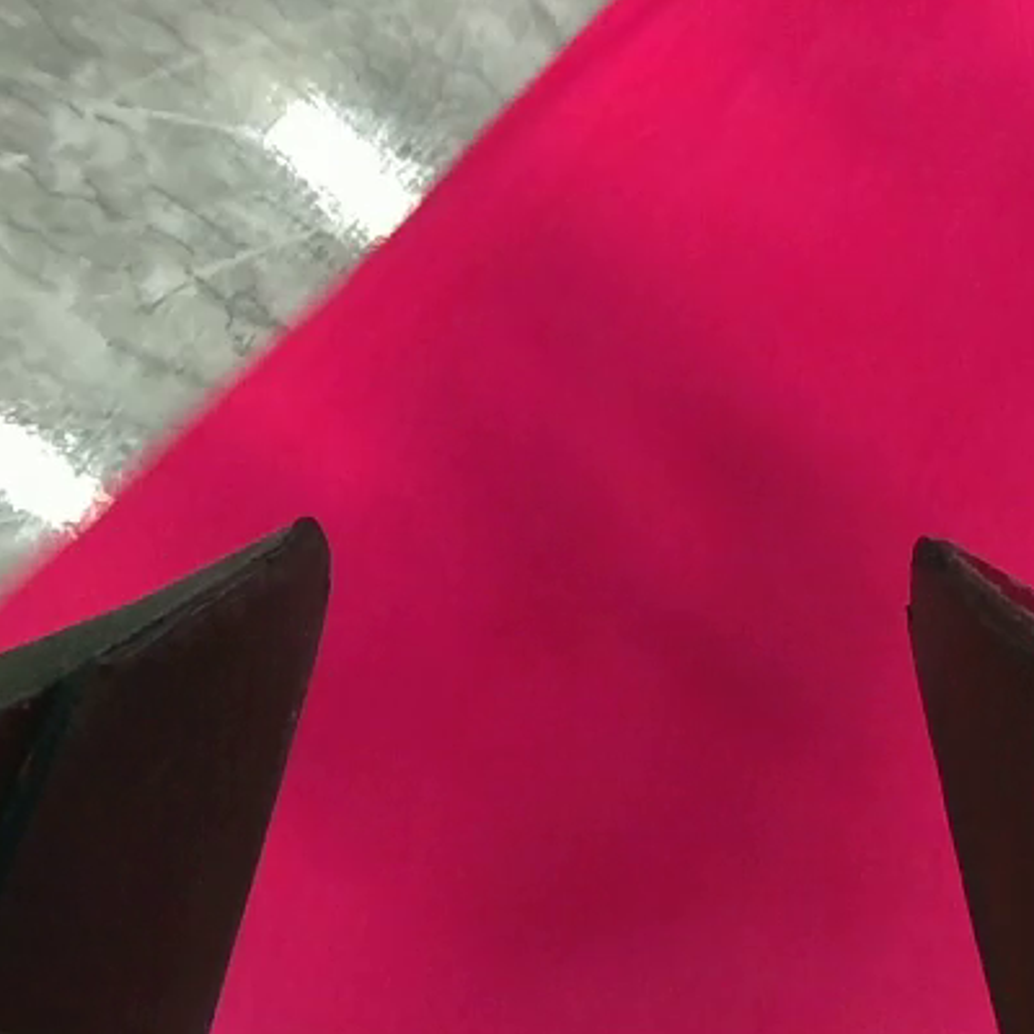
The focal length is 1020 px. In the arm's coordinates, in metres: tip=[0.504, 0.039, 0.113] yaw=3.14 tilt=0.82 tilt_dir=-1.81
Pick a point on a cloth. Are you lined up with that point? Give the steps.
Cloth: pixel (1006, 197)
Spot straight below the gripper: (540, 479)
Error right in the picture ≈ 0.113 m
Error up in the picture ≈ 0.068 m
Picture right, in the arm's axes = (cos(yaw), sin(yaw)) = (cos(3.14), sin(3.14)) = (-1.000, 0.002)
Picture up, in the arm's axes = (-sin(yaw), cos(yaw)) = (-0.002, -1.000)
Move = error right × picture right + error up × picture up = 0.113 × (-1.000, 0.002) + 0.068 × (-0.002, -1.000) = (-0.113, -0.068) m
Goal = tip + move = (0.504, 0.039) + (-0.113, -0.068) = (0.391, -0.029) m
Distance to move = √((-0.113)² + (-0.068)²) = 0.132 m
Lined up (within 0.02 m)? 0.132 ≥ 0.02, so no
